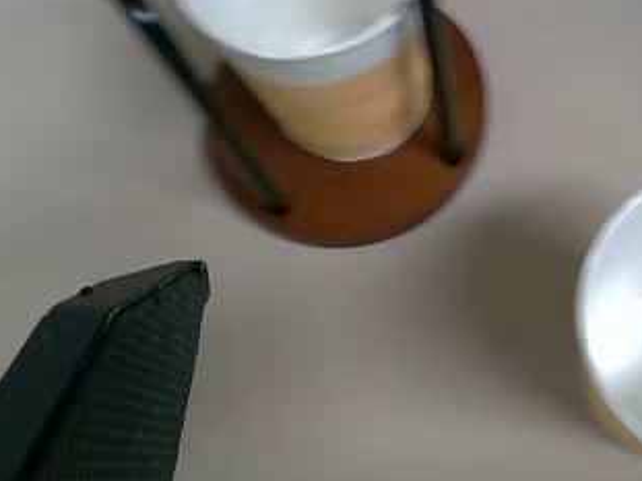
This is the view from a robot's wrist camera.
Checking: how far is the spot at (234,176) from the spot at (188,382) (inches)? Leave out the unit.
8.0
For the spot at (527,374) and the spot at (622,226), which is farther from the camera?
spot at (527,374)
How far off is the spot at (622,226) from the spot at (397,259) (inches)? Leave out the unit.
3.6
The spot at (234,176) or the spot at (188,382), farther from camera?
spot at (234,176)
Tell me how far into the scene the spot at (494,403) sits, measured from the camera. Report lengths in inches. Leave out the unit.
10.4
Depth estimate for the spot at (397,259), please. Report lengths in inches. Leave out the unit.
11.2
